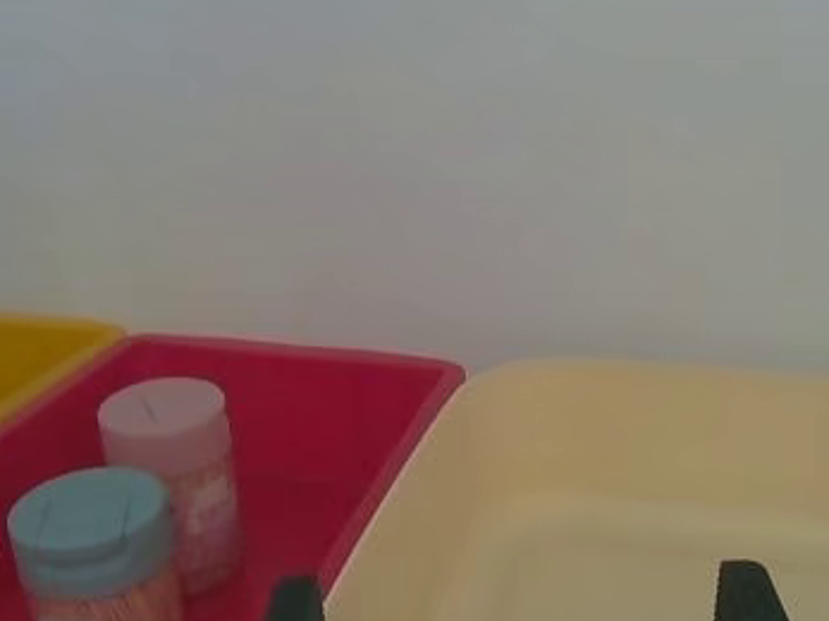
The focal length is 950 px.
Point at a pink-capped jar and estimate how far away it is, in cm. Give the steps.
Location: (166, 426)
Edge pixels: (155, 378), (195, 594)
Span in the image = sqrt((195 - 155)^2 + (594 - 378)^2) = 220 px
Physical span ≈ 9.2 cm
Depth = focal length * physical span / span in the image = 950 * 9.2 / 220 = 39.7 cm
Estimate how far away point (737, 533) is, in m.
0.44
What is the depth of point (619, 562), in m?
0.42
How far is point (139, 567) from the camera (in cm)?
30.8
